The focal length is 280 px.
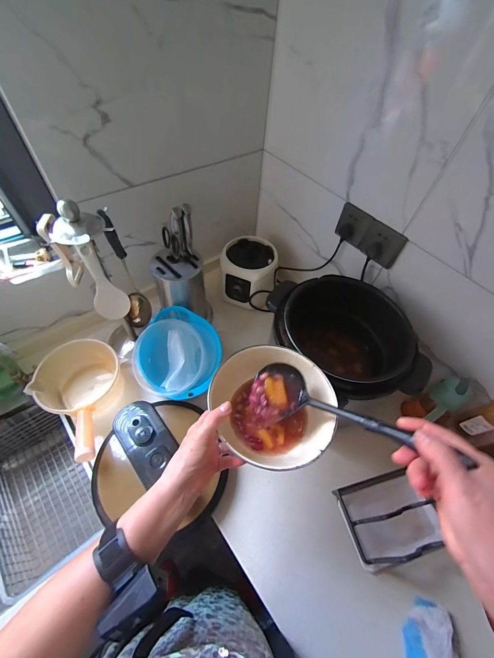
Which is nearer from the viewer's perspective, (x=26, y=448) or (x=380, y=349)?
(x=380, y=349)

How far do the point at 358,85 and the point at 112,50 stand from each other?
1.487ft

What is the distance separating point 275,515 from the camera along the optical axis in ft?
1.987

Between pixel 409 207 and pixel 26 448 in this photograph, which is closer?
pixel 409 207

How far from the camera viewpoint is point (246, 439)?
468 millimetres

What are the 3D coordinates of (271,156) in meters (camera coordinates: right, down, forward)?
(0.072, -0.505, 0.816)

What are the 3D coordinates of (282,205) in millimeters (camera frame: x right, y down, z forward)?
(113, -389, 881)

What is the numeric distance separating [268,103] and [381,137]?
33.9cm

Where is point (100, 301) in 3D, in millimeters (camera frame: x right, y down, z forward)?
(-301, -56, 576)

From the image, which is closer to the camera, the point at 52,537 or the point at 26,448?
the point at 52,537

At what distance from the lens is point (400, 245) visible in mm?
621

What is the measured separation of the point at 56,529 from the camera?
70.1 cm

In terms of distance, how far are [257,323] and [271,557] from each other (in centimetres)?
58.4

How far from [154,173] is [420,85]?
0.547m

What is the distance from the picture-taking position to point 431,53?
0.436m

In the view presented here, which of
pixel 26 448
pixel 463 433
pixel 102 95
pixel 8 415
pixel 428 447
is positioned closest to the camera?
pixel 428 447

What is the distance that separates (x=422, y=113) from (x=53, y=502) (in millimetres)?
1190

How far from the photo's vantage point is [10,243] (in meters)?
0.636

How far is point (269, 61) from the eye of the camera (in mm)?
656

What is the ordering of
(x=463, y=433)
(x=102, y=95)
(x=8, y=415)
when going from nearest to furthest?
(x=102, y=95) < (x=463, y=433) < (x=8, y=415)

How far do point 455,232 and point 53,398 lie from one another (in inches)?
37.88

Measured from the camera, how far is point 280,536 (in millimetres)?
591

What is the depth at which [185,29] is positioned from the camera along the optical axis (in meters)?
0.531
